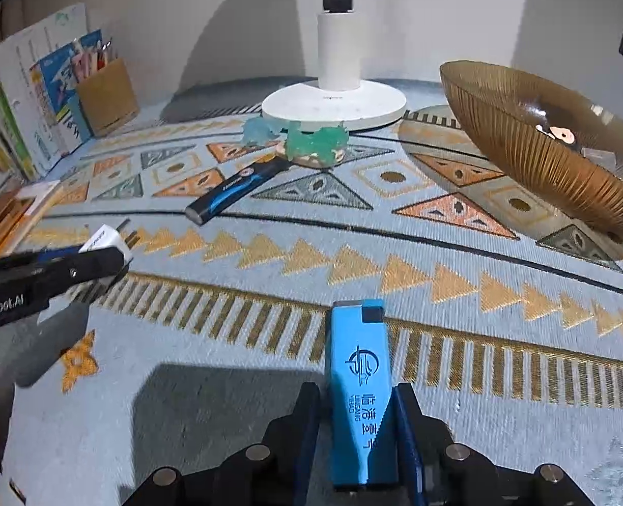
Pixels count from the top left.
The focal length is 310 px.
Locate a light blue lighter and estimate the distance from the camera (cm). [360, 389], 10.9 cm
